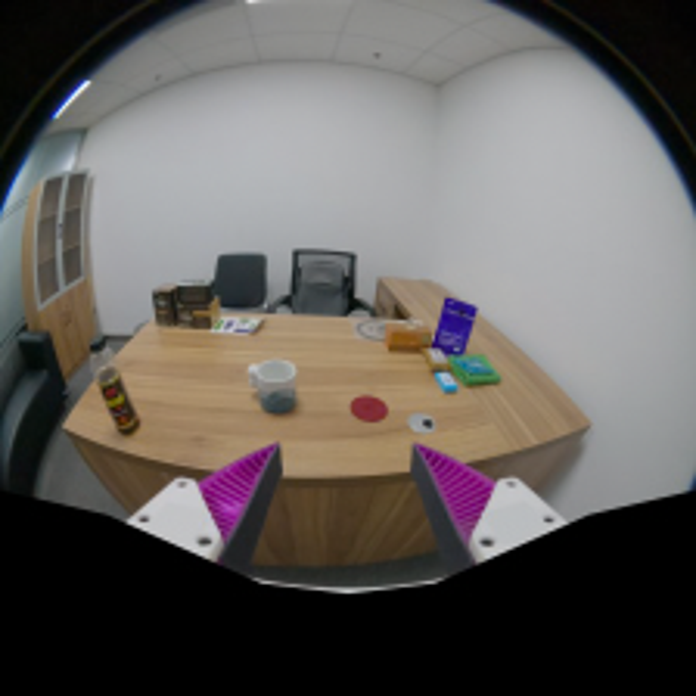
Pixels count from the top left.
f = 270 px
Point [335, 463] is 0.0 cm above the work surface.
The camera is 43.5 cm above the work surface.
